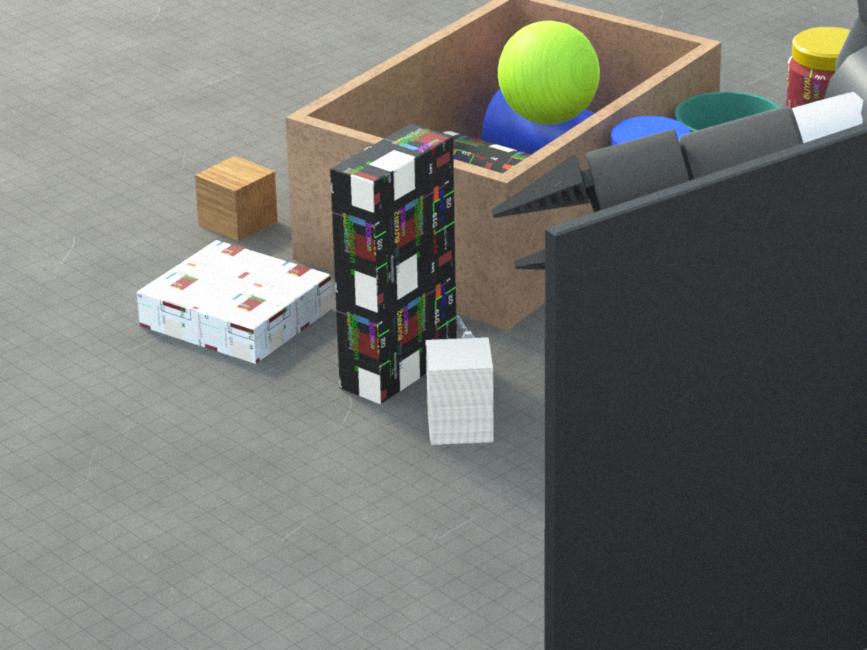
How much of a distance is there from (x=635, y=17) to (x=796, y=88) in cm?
37.8

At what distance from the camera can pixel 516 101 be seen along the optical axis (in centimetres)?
196.5

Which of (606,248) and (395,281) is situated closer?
(606,248)

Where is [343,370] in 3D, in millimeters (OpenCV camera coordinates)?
(-63, 32, 1807)

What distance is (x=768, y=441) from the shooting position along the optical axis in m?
1.28

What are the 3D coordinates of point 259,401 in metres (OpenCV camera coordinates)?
(-0.121, 0.054, 1.805)

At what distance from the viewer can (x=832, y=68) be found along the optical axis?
6.624ft

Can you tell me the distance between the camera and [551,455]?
1199 millimetres

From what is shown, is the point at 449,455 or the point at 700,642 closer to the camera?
the point at 700,642

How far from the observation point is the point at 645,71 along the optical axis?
2.08 metres

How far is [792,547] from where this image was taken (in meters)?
1.32

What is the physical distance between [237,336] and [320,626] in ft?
1.09

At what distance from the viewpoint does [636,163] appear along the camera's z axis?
1.64 m

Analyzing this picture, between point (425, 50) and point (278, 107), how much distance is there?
0.23 metres

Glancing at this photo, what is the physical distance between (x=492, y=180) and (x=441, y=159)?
0.07 metres

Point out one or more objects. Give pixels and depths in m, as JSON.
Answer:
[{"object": "cube", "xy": [236, 198], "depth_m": 1.999}]

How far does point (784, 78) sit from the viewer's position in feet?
7.43

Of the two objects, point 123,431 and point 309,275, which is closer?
point 123,431
